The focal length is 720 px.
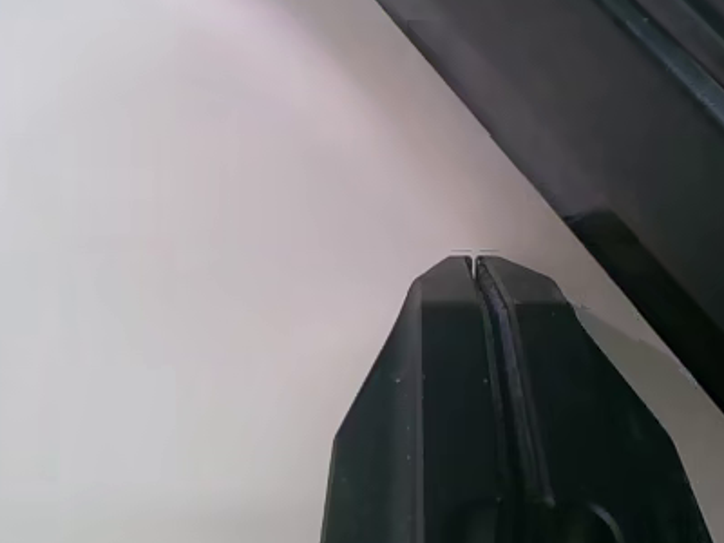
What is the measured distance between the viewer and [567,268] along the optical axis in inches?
3.76

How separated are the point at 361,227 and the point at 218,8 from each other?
4.8 centimetres

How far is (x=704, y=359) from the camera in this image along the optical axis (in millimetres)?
78

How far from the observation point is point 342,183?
0.110m

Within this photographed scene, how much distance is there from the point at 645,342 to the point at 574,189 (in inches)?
0.88

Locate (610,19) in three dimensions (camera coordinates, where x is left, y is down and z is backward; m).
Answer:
(-0.024, -0.025, -0.067)

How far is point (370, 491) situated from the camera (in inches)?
2.42

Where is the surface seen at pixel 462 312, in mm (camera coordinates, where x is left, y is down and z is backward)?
(-11, 4, -77)

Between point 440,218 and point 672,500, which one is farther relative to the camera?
point 440,218

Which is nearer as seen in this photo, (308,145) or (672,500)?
(672,500)

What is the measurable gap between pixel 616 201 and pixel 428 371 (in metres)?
0.030

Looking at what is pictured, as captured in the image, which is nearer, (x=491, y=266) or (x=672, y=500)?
(x=672, y=500)

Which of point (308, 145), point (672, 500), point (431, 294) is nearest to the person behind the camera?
point (672, 500)

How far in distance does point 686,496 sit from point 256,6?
0.320 feet

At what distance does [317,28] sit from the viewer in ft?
0.370

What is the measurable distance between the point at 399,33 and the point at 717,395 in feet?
0.222

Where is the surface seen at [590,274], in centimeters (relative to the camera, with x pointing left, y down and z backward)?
(-3.1, 0.0, -9.4)

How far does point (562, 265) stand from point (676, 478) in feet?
0.131

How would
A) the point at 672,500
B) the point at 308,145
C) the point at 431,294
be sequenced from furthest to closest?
1. the point at 308,145
2. the point at 431,294
3. the point at 672,500

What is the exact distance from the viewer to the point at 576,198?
8.6 centimetres

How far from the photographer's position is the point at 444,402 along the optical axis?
6.5 centimetres

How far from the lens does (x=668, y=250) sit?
2.94 inches

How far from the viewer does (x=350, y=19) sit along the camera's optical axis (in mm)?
111
